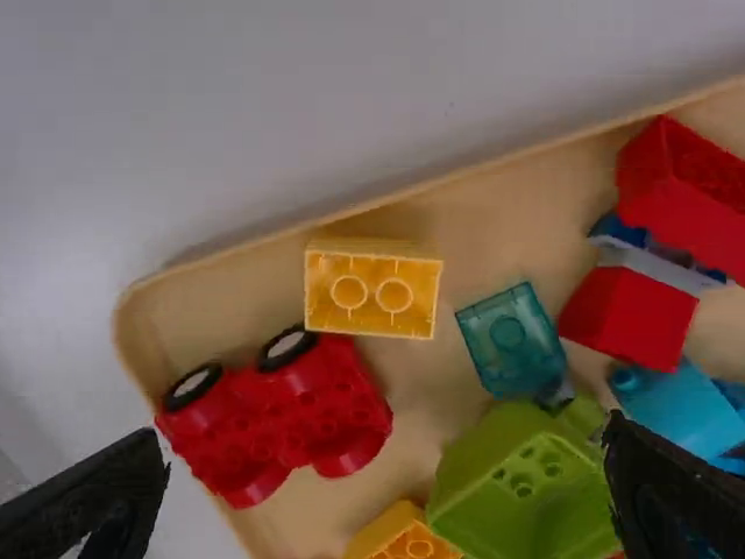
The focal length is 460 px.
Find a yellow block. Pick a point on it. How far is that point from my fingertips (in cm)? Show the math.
Where the fingertips would meet: at (384, 449), depth ≈ 9.5 cm
Yellow block: at (373, 289), depth ≈ 16.5 cm
Forward = object depth - fingertip depth = 16.5 - 9.5 = 7.0 cm
Right of the fingertips ≈ -0.4 cm
Down from the fingertips ≈ -3.3 cm
Total distance = sqrt(forward^2 + right^2 + down^2) = sqrt(7.0^2 + (-0.4)^2 + (-3.3)^2) = 7.7 cm
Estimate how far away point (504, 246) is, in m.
0.177
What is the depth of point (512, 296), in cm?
17.8
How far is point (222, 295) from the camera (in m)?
0.193
